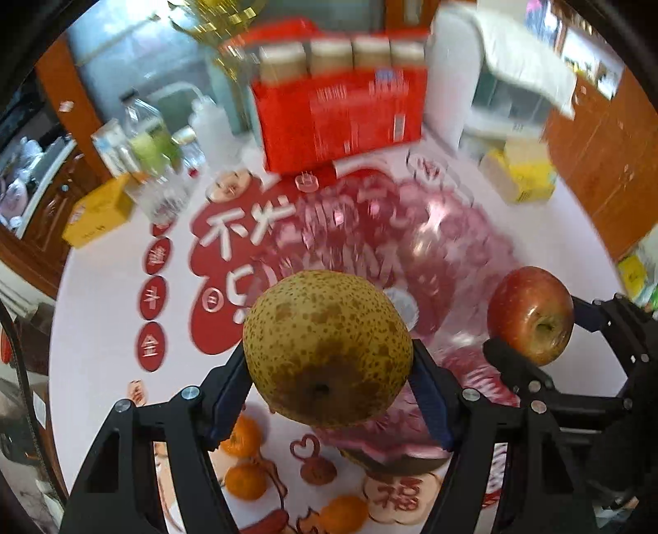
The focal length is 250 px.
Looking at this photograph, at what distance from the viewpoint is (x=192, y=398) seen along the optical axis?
0.071 meters

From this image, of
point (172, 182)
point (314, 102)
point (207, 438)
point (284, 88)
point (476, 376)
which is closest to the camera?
point (207, 438)

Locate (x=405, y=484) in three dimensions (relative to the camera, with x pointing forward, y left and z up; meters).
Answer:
(0.182, -0.078, -0.205)

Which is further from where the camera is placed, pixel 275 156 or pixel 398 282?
pixel 275 156

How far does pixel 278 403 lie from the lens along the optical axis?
0.089 meters

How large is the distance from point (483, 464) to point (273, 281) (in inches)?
8.03

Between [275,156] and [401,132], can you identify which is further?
[401,132]

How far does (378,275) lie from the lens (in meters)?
0.281

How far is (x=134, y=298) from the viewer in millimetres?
278

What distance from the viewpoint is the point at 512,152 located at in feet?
0.967

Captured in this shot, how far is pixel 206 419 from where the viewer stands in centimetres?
6.6

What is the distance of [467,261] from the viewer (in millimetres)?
253

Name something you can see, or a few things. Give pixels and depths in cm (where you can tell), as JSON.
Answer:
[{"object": "pink glass bowl", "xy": [370, 242]}, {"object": "brown speckled pear", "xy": [327, 347], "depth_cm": 8.0}, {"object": "red carton", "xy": [341, 115], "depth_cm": 29.5}]

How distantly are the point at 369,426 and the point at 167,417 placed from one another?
150 millimetres

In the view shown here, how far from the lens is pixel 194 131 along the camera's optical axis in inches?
12.22

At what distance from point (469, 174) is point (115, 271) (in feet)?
2.015

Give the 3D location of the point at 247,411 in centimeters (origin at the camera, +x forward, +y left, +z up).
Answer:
(22.1, 8.1, -13.4)

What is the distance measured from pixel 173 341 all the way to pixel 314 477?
0.213 metres
